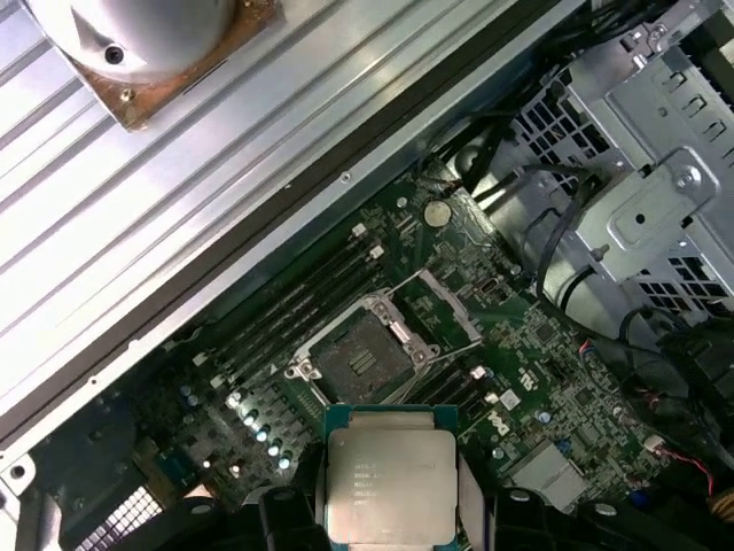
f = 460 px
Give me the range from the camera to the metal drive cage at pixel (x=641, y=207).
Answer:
The depth is 10.5 in.
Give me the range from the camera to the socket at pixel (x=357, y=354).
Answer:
The depth is 13.5 in.
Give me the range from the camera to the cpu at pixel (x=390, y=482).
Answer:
The depth is 5.9 in.
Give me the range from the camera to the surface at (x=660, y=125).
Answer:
The depth is 10.6 in.
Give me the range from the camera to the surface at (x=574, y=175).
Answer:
The depth is 12.6 in.
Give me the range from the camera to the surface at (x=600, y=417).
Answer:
The depth is 13.7 in.
